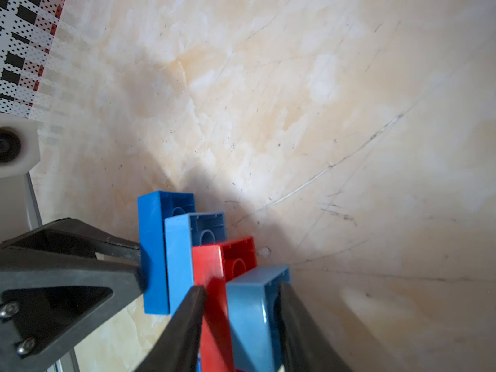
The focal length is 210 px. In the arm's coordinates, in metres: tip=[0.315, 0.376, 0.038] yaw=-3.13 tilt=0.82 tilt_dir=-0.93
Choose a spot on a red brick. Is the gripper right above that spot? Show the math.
Red brick: at (211, 267)
Spot straight below the gripper: (239, 302)
Gap right in the picture ~ -0.010 m
Gap up in the picture ~ 0.014 m
Picture right, in the arm's axes = (cos(yaw), sin(yaw)) = (cos(-3.13), sin(-3.13)) = (-1.000, -0.012)
Picture up, in the arm's axes = (-sin(yaw), cos(yaw)) = (0.012, -1.000)
Move = gap right * picture right + gap up * picture up = -0.010 * (-1.000, -0.012) + 0.014 * (0.012, -1.000) = (0.010, -0.014) m
Target = tip + move = (0.315, 0.376) + (0.010, -0.014) = (0.325, 0.362) m
Distance to move = sqrt(0.010**2 + (-0.014)**2) = 0.017 m
Lined up (within 0.02 m)? 0.017 < 0.02, so yes
